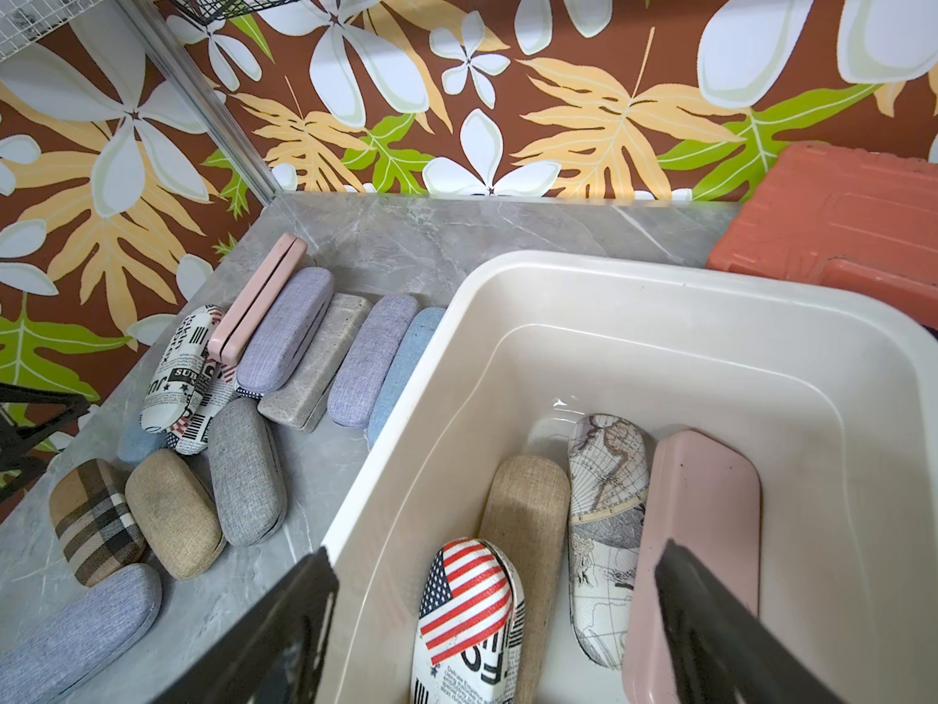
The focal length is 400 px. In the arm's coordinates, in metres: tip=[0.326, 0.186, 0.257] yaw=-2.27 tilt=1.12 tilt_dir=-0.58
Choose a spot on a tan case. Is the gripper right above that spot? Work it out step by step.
Tan case: pixel (526, 507)
Spot straight below the gripper: (567, 637)
Offset right in the picture: about -0.017 m
Offset up in the picture: about 0.072 m
Picture right, in the arm's axes = (cos(yaw), sin(yaw)) = (cos(-2.27), sin(-2.27)) = (-0.644, -0.765)
Picture up, in the arm's axes = (-sin(yaw), cos(yaw)) = (0.765, -0.644)
Move = offset right * picture right + offset up * picture up = -0.017 * (-0.644, -0.765) + 0.072 * (0.765, -0.644) = (0.066, -0.033) m
New position = tip + move = (0.326, 0.186) + (0.066, -0.033) = (0.392, 0.153) m
Distance to move = sqrt(0.066^2 + (-0.033)^2) = 0.074 m
Lined up (within 0.02 m)? 0.074 >= 0.02, so no
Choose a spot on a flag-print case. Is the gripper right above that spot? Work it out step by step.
Flag-print case: pixel (464, 596)
Spot straight below the gripper: (567, 637)
Offset right in the picture: about -0.048 m
Offset up in the picture: about 0.013 m
Picture right, in the arm's axes = (cos(yaw), sin(yaw)) = (cos(-2.27), sin(-2.27)) = (-0.644, -0.765)
Picture up, in the arm's axes = (-sin(yaw), cos(yaw)) = (0.765, -0.644)
Move = offset right * picture right + offset up * picture up = -0.048 * (-0.644, -0.765) + 0.013 * (0.765, -0.644) = (0.041, 0.028) m
New position = tip + move = (0.326, 0.186) + (0.041, 0.028) = (0.367, 0.214) m
Distance to move = sqrt(0.041^2 + 0.028^2) = 0.050 m
Lined up (within 0.02 m)? 0.050 >= 0.02, so no
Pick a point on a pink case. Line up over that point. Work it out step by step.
Pink case: pixel (702, 488)
Spot straight below the gripper: (567, 637)
Offset right in the picture: about 0.104 m
Offset up in the picture: about 0.075 m
Picture right, in the arm's axes = (cos(yaw), sin(yaw)) = (cos(-2.27), sin(-2.27)) = (-0.644, -0.765)
Picture up, in the arm's axes = (-sin(yaw), cos(yaw)) = (0.765, -0.644)
Move = offset right * picture right + offset up * picture up = 0.104 * (-0.644, -0.765) + 0.075 * (0.765, -0.644) = (-0.010, -0.128) m
New position = tip + move = (0.326, 0.186) + (-0.010, -0.128) = (0.316, 0.058) m
Distance to move = sqrt((-0.010)^2 + (-0.128)^2) = 0.128 m
Lined up before moving (within 0.02 m)? 0.128 >= 0.02, so no
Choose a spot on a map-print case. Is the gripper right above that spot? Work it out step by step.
Map-print case: pixel (606, 488)
Spot straight below the gripper: (567, 637)
Offset right in the picture: about 0.042 m
Offset up in the picture: about 0.084 m
Picture right, in the arm's axes = (cos(yaw), sin(yaw)) = (cos(-2.27), sin(-2.27)) = (-0.644, -0.765)
Picture up, in the arm's axes = (-sin(yaw), cos(yaw)) = (0.765, -0.644)
Move = offset right * picture right + offset up * picture up = 0.042 * (-0.644, -0.765) + 0.084 * (0.765, -0.644) = (0.037, -0.086) m
New position = tip + move = (0.326, 0.186) + (0.037, -0.086) = (0.363, 0.100) m
Distance to move = sqrt(0.037^2 + (-0.086)^2) = 0.094 m
Lined up (within 0.02 m)? 0.094 >= 0.02, so no
